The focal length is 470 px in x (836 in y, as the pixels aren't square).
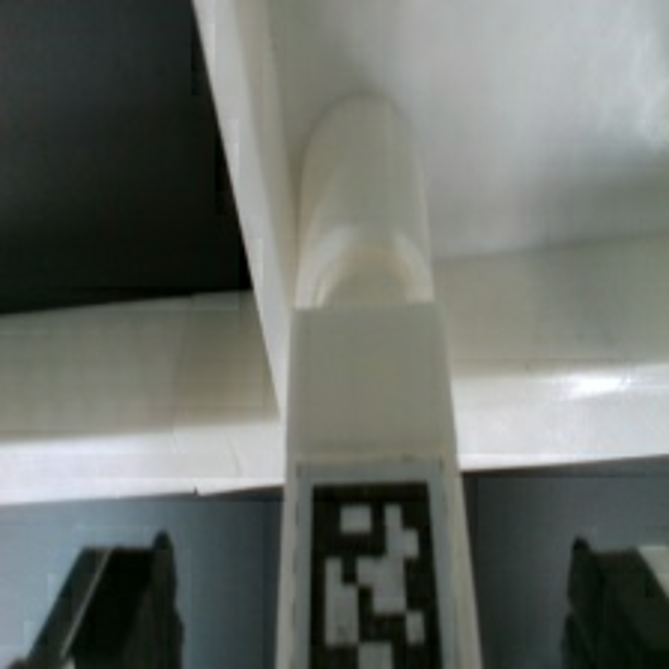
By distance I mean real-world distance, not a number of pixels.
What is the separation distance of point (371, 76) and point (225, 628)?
0.775 feet

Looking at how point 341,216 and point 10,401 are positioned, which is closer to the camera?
point 341,216

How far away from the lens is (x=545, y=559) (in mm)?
242

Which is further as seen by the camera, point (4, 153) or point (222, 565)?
point (222, 565)

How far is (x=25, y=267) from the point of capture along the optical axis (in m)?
0.154

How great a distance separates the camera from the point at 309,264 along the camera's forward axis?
0.109 meters

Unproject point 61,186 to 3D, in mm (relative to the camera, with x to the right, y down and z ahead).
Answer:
(-81, -23, 138)

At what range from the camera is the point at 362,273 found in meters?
0.104

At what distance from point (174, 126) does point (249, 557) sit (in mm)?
155

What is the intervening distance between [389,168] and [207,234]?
0.063 meters

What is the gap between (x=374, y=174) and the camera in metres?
0.108

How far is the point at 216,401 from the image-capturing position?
14.4 cm

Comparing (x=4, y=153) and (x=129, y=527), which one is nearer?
(x=4, y=153)

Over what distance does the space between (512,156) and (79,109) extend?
11.4cm

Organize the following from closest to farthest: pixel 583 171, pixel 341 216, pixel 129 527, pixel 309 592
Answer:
pixel 309 592
pixel 341 216
pixel 583 171
pixel 129 527

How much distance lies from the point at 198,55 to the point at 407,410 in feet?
0.240

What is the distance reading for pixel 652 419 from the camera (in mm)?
131

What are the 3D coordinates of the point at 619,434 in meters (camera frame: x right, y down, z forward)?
(0.080, 0.017, 0.134)

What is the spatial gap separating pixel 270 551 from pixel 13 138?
15.7 centimetres

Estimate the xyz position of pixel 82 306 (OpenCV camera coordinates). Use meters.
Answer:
(-0.088, -0.004, 0.162)

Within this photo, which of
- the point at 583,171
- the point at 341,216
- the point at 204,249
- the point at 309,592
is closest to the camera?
the point at 309,592

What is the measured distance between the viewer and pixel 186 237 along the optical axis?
146 mm

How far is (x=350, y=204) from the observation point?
0.343 feet
